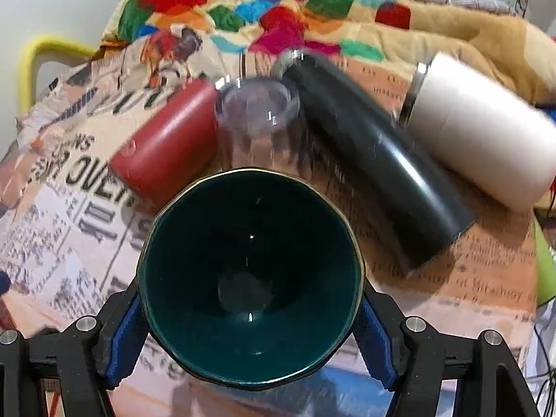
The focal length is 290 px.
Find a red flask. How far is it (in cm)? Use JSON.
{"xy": [166, 144], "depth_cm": 20.5}
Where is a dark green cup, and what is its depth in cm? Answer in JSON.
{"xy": [251, 276], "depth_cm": 13.8}
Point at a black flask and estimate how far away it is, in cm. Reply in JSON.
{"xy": [379, 173], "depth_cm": 16.1}
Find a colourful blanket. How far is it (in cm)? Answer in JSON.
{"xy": [256, 4], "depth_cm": 64.1}
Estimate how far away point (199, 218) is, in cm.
11.2
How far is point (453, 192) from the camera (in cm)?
13.8
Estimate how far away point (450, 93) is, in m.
0.160
